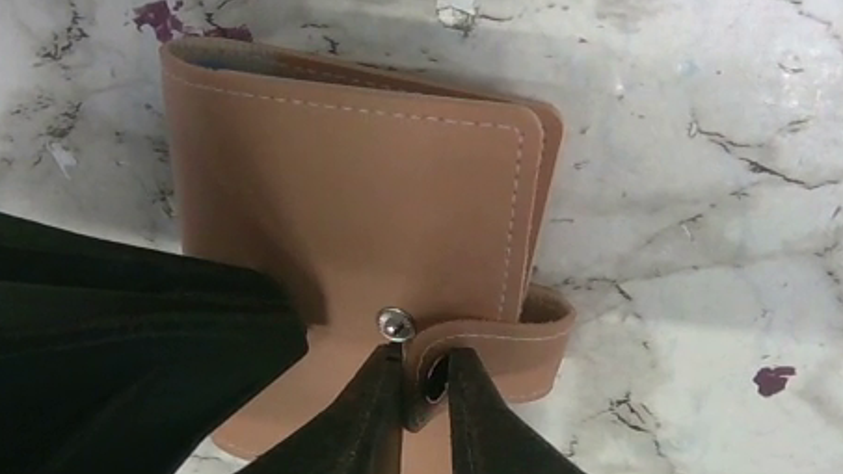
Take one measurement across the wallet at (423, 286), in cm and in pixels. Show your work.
Physical size ≈ 8.6 cm
Endpoints: (182, 240), (573, 316)
Size in pixels = √((573 − 182)² + (316 − 240)²) = 398 px
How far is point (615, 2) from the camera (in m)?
0.13
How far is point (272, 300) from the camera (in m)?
0.15
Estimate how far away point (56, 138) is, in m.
0.17
